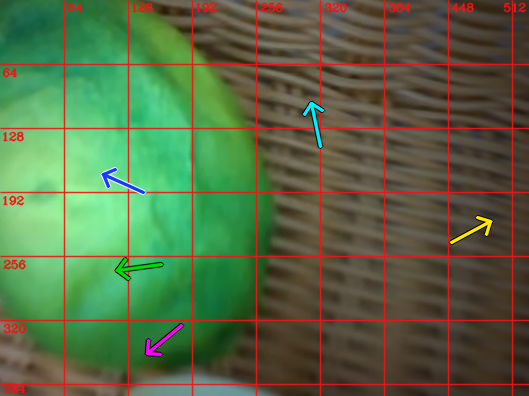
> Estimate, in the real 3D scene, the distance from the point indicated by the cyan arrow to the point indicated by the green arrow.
0.09 m.
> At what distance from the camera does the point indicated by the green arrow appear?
0.17 m.
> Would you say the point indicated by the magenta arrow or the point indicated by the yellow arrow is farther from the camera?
The point indicated by the yellow arrow.
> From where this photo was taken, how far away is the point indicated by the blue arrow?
0.17 m.
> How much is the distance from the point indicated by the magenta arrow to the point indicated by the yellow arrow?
0.11 m.
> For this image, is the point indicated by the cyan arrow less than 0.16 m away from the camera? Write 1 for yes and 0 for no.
0
